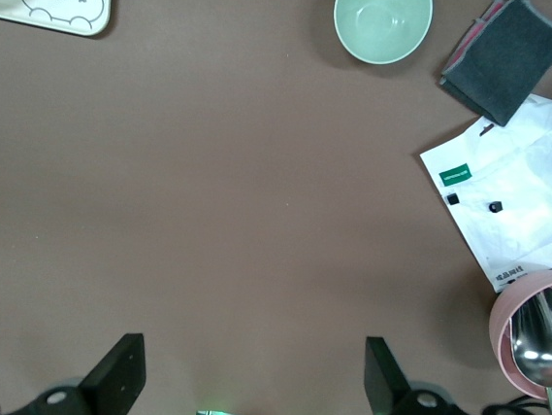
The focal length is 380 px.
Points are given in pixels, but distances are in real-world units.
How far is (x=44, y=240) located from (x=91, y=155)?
16.9 cm

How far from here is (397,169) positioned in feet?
1.817

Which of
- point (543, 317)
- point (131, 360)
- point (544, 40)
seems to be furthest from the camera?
point (543, 317)

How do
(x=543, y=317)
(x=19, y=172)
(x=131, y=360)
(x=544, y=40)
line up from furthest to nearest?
(x=19, y=172), (x=543, y=317), (x=544, y=40), (x=131, y=360)

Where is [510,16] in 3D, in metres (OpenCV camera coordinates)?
(0.309, -0.252, 0.485)

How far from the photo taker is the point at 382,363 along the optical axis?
12.4cm

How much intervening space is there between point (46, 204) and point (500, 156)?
2.278ft

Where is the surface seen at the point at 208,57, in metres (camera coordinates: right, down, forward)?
(-0.095, -0.210, 0.528)

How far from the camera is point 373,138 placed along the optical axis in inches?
21.42

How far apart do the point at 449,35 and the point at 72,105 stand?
0.546 m

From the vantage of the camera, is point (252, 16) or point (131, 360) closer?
point (131, 360)

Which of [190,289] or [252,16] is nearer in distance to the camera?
[252,16]

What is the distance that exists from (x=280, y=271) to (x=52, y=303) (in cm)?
39.4

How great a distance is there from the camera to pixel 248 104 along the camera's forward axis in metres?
0.541

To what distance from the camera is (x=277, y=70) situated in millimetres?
528

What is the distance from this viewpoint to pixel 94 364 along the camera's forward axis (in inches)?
26.26

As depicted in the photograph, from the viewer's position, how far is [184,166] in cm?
56.9

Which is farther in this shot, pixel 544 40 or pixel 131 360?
pixel 544 40

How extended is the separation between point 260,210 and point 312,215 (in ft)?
0.265

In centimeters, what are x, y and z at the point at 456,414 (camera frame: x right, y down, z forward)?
(5.0, 5.7, 10.2)

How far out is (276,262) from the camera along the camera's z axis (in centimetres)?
60.1

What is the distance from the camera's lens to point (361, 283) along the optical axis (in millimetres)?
603

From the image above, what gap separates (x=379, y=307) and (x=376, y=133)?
0.281 metres
